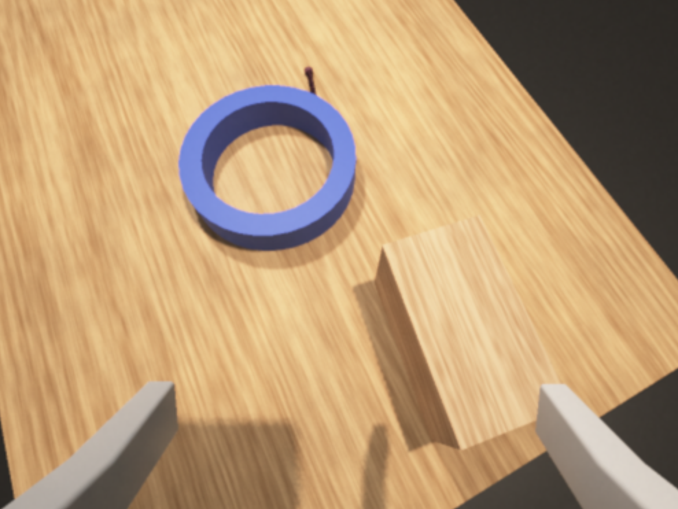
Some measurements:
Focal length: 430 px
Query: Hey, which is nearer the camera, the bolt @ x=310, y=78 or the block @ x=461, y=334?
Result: the block
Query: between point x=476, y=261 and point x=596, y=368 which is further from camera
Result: point x=596, y=368
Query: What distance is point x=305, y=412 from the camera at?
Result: 22.5 centimetres
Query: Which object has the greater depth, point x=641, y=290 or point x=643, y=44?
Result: point x=643, y=44
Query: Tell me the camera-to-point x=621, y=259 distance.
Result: 24.9 centimetres
